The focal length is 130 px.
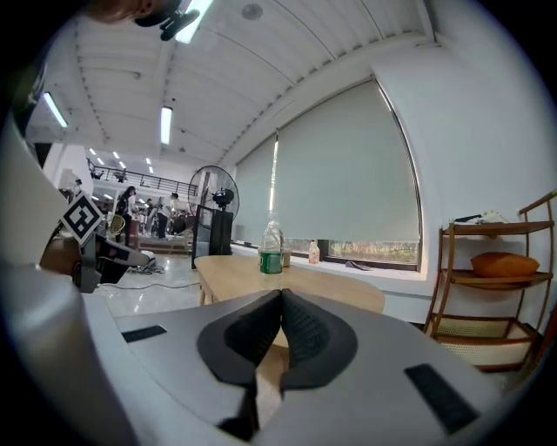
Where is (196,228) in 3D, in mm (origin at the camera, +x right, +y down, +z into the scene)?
(-1474, 124, 2032)

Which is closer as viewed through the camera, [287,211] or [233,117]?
[287,211]

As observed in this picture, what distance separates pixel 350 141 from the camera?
1.269 meters

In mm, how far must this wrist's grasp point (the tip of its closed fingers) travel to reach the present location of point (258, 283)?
389

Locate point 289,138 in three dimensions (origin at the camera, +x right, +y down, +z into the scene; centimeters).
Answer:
(12.2, -142.5, 206.6)

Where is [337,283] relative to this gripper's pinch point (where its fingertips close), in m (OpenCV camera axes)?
(0.225, 0.194, 0.369)

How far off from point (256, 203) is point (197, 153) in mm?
3035

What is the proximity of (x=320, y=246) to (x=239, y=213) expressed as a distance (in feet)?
7.284

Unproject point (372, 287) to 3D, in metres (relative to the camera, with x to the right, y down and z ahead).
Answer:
(0.328, 0.243, 0.399)

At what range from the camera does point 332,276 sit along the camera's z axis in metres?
0.576

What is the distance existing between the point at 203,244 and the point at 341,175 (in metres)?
2.678

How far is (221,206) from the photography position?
60.62 inches

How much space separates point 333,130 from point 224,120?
245.6cm

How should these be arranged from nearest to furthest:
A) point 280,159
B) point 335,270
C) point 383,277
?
1. point 383,277
2. point 335,270
3. point 280,159

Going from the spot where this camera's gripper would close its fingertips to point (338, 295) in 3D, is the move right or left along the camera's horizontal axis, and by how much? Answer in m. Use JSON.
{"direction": "right", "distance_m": 0.179}

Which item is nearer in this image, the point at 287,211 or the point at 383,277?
the point at 383,277

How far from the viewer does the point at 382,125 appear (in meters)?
0.996

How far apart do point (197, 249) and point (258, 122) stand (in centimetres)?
282.4

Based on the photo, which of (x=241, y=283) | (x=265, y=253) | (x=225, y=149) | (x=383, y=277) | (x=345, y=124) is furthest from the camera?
(x=225, y=149)

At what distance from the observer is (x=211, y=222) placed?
2376 millimetres

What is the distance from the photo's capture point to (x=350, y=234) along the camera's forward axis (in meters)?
1.192

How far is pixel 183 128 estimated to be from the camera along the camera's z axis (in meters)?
2.419

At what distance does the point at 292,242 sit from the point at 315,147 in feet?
4.421

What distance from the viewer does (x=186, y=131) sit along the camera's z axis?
2527 millimetres

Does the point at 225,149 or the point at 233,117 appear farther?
the point at 225,149

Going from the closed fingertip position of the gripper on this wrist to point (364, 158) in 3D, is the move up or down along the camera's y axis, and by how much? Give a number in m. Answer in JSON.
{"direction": "up", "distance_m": 0.690}

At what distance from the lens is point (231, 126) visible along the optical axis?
2626 mm
